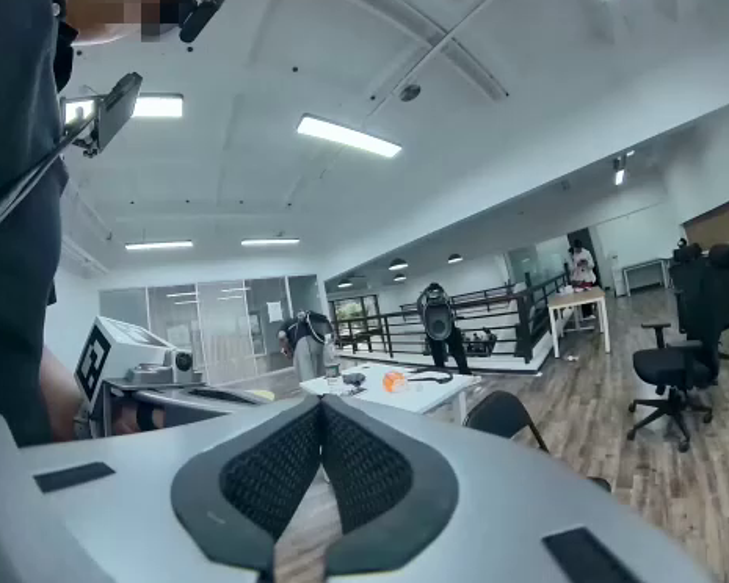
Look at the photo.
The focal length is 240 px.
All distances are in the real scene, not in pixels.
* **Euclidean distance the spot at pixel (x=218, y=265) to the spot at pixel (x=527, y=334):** 5.7 m
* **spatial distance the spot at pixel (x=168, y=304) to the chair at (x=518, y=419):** 5.6 m
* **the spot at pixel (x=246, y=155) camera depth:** 2.9 m
